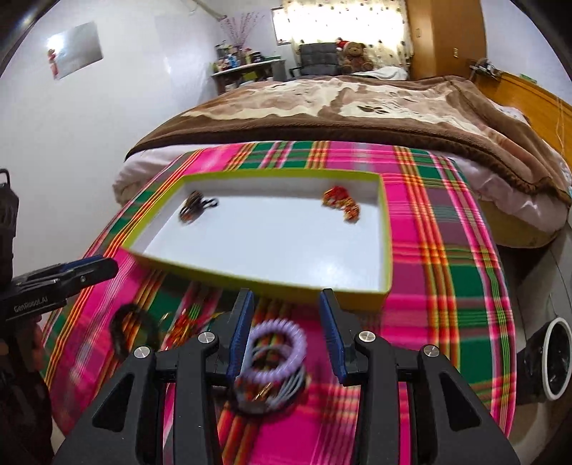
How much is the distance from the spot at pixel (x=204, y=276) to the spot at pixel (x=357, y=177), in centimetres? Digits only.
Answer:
18.9
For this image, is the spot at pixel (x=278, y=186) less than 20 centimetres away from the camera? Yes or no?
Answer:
No.
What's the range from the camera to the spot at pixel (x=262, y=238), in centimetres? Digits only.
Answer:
22.5
